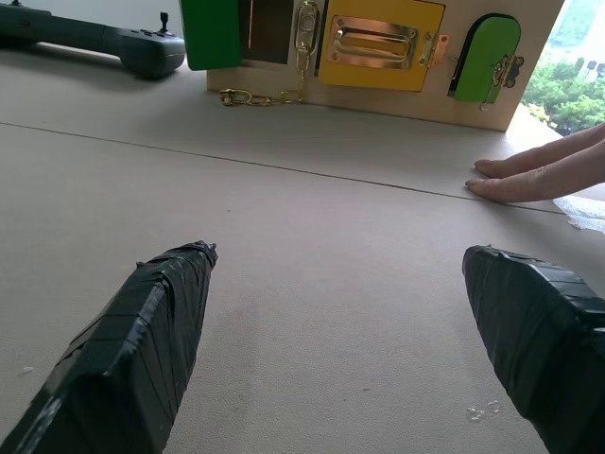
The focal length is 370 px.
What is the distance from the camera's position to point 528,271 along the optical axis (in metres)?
0.074

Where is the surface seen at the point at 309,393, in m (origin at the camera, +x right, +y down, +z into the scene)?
(0.004, 0.053, 0.118)

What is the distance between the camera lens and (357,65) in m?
0.330

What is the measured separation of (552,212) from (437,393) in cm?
19.1

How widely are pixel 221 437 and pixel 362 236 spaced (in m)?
0.119

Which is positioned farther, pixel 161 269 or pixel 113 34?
pixel 113 34

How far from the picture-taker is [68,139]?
0.239m

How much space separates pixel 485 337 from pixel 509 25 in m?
0.336

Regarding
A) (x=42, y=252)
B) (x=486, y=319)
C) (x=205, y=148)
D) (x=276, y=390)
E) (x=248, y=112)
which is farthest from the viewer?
(x=248, y=112)

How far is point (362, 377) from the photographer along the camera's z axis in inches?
4.95

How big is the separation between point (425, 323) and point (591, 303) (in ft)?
0.297

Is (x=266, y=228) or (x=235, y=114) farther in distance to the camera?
(x=235, y=114)

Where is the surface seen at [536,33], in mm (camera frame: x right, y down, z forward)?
(211, -170, 324)

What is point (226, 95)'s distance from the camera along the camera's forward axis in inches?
13.48

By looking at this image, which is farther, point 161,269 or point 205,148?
point 205,148

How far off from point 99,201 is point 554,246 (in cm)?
25.2

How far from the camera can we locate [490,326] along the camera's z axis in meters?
0.085

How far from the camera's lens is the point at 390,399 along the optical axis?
0.120 m

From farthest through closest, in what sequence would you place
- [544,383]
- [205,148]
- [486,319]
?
[205,148] → [486,319] → [544,383]

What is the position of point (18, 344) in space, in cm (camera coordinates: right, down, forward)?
(-8.9, 3.8, 11.7)

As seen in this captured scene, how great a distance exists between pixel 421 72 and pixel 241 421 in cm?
32.9

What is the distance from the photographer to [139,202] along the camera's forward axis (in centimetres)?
19.0

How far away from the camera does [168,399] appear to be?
71mm
